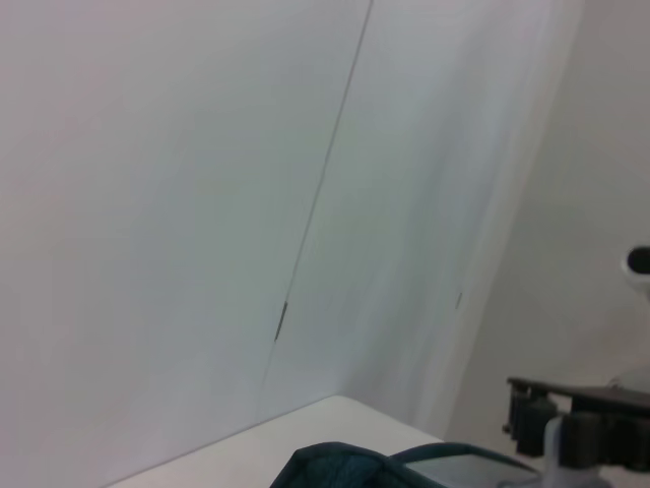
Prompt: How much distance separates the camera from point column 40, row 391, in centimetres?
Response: 39.4 cm

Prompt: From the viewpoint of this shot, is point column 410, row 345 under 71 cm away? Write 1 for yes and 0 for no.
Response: 0

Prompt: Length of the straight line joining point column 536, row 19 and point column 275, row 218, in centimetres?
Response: 80.4 cm

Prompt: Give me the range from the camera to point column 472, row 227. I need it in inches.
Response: 46.9 in

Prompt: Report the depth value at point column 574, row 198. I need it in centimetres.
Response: 147.9 cm

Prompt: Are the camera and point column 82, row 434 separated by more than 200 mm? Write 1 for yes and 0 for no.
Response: 1

